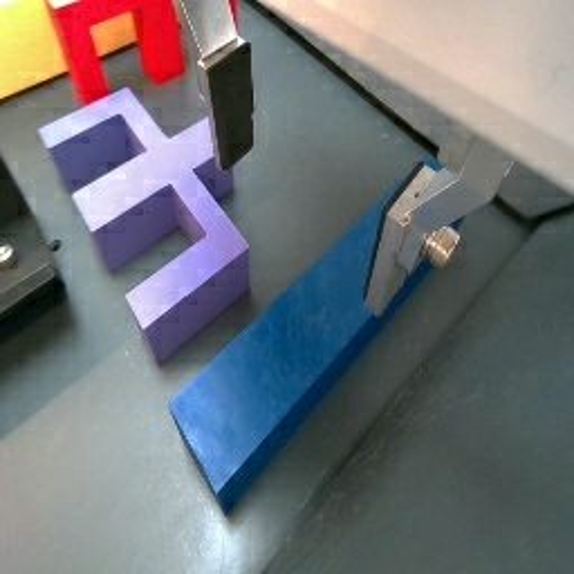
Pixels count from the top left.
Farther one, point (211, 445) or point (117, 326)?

Point (117, 326)

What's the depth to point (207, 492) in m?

0.170m

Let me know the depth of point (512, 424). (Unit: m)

0.142m

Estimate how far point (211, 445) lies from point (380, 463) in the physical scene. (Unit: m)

0.076m

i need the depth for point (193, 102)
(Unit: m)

0.314m

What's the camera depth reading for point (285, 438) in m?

0.176m

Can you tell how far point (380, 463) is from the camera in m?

0.160m

